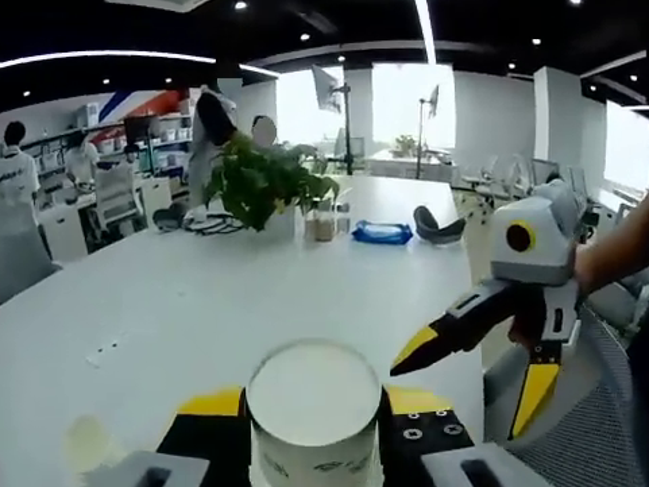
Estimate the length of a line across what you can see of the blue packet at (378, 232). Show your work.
True size: about 18.0 cm
Edges: (352, 230), (412, 235)
Size in the image = sqrt((412 - 352)^2 + (235 - 230)^2) = 60 px
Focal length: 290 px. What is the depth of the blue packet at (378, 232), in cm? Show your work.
Depth = focal length * true size / size in the image = 290 * 18.0 / 60 = 87.0 cm
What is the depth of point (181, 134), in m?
5.276
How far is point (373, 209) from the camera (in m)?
1.157
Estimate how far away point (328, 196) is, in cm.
83.9
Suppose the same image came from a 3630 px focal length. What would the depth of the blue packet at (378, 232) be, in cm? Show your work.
Depth = focal length * true size / size in the image = 3630 * 18.0 / 60 = 1089.0 cm
